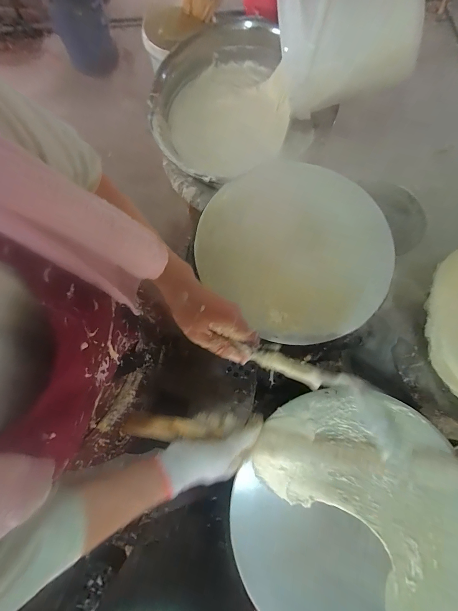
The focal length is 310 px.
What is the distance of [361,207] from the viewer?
2.120ft

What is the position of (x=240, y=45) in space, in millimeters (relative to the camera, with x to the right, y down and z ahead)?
(36, -814, 967)

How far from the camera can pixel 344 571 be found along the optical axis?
464 millimetres

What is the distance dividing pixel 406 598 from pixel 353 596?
0.08m

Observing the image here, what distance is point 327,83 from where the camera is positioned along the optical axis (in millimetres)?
796

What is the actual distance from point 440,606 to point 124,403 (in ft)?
1.91

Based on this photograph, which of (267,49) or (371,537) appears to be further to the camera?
(267,49)

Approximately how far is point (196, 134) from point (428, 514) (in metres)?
1.07

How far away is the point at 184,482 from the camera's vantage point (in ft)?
1.38

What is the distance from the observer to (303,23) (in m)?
0.71

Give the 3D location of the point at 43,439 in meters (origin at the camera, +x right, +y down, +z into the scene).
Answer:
(-0.150, 0.108, 0.249)

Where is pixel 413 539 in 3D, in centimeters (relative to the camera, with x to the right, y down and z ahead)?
(29.1, 36.8, 48.6)

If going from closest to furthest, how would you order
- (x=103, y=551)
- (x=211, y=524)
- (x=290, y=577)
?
(x=290, y=577), (x=211, y=524), (x=103, y=551)

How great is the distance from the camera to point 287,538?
1.639 feet

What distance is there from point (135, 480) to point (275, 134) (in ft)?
3.13

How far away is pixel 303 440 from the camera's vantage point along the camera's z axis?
492mm

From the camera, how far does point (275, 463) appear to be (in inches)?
19.27

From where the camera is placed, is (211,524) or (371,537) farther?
(211,524)

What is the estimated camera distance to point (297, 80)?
82.7 centimetres

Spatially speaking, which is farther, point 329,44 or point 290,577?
point 329,44

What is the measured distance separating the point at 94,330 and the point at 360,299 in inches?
19.62

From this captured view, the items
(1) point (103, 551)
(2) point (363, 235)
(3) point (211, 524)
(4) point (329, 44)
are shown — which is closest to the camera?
(2) point (363, 235)

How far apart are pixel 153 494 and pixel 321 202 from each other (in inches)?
24.27
